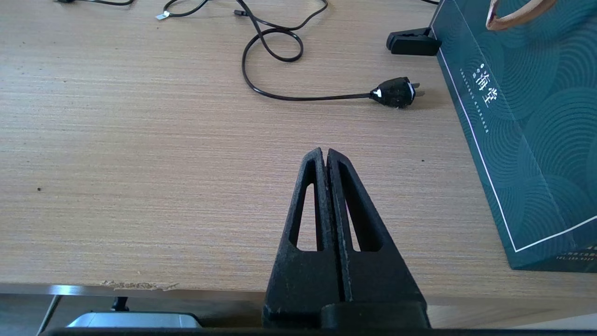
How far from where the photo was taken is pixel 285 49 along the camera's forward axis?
15.26 inches

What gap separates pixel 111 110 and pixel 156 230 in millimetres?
157

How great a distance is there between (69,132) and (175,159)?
0.121m

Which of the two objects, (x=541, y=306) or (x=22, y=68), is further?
(x=22, y=68)

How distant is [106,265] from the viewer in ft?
0.808

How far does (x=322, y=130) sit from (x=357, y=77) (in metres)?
0.093

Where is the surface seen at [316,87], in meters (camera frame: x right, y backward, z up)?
(0.019, -0.355, 0.097)

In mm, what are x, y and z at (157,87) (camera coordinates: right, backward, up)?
(-165, -346, 94)

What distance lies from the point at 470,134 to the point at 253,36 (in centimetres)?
29.1

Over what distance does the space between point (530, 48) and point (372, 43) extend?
189 millimetres

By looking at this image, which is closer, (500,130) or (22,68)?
(500,130)

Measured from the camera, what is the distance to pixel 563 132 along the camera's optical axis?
0.219 metres

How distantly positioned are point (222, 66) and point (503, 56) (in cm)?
29.9

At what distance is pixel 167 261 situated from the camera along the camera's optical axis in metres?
0.250

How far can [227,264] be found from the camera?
251 millimetres

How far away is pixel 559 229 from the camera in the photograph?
219 millimetres

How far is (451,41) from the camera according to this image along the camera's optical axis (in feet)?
1.181

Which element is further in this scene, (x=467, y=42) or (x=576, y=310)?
(x=467, y=42)

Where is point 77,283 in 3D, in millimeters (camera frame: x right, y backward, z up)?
(-179, -239, -92)

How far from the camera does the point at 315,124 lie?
1.079 ft

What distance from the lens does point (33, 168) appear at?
0.290 metres
